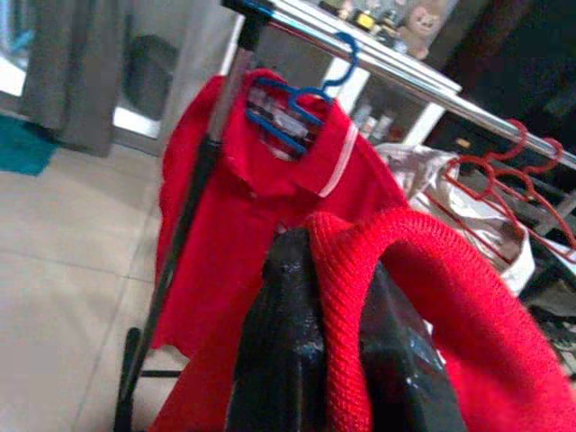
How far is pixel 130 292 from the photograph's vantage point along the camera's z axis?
3.440 feet

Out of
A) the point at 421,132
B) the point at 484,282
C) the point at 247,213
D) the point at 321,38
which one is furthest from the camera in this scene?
the point at 421,132

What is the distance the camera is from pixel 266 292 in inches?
2.66

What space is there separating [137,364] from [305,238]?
30.71 inches

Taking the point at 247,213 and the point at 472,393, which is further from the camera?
the point at 247,213

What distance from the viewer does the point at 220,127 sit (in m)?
0.412

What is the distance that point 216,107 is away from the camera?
399 mm

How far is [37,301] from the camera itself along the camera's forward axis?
36.11 inches

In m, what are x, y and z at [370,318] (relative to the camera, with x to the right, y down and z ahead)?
(0.014, 0.018, 0.063)

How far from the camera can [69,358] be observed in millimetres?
862

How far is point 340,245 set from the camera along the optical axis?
0.068 metres

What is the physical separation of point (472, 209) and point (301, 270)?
1.871 ft

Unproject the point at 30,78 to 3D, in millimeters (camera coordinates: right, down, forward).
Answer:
(-828, -430, 1145)

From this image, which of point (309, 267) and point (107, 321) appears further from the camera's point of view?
point (107, 321)

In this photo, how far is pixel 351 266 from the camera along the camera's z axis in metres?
0.065

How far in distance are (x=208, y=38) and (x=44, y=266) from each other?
0.775 m

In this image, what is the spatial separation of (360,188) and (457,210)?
0.229 m

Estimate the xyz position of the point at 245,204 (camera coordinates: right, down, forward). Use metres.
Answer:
(-0.065, -0.014, 0.515)

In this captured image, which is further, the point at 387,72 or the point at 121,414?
the point at 121,414

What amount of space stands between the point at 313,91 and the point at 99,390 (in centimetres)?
84.5

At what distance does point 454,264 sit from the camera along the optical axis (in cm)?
7.8

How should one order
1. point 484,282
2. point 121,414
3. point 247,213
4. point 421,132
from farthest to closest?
point 421,132
point 121,414
point 247,213
point 484,282

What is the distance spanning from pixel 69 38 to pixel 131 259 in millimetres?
700
